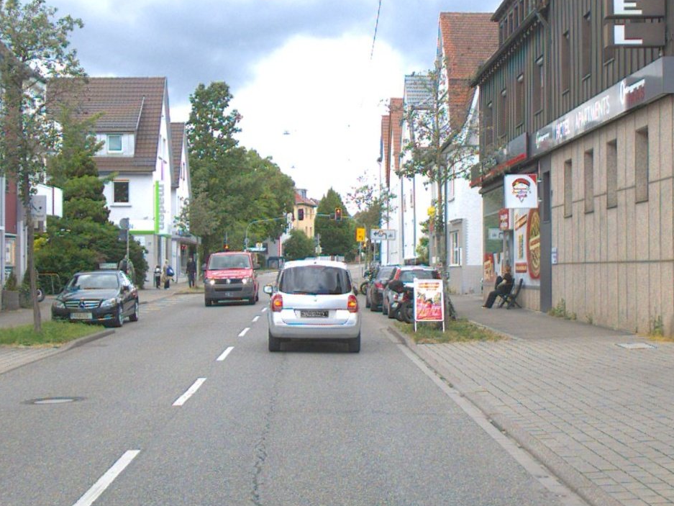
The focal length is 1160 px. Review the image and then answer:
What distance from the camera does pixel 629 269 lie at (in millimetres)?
23685

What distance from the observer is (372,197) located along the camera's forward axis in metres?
58.4

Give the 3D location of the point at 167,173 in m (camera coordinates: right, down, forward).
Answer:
(-11.30, -5.06, 77.30)

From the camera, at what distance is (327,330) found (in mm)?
19792

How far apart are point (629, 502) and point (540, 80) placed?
26510 millimetres

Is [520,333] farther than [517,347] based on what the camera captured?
Yes

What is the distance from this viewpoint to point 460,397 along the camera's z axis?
1412 cm

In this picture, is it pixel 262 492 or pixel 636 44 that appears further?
pixel 636 44

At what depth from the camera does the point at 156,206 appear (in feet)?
232

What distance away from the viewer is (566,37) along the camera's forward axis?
29.3 metres

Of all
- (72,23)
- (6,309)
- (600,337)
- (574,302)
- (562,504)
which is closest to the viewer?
(562,504)

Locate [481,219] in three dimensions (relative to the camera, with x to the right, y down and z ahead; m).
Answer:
(6.10, -1.32, 49.16)

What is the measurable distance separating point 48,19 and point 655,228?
13473 millimetres

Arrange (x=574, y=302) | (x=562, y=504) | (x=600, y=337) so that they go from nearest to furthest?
(x=562, y=504)
(x=600, y=337)
(x=574, y=302)

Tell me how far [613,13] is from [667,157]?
2697mm

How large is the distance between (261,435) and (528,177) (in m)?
22.8

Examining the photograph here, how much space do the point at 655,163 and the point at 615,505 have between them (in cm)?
1511

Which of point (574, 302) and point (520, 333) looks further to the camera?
point (574, 302)

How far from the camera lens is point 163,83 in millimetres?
75131

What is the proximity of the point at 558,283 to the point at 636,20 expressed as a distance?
34.6ft

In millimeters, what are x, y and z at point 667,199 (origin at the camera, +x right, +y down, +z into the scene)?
(6020, -932, 21161)

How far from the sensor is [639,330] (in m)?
23.0

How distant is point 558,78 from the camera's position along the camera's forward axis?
29975mm
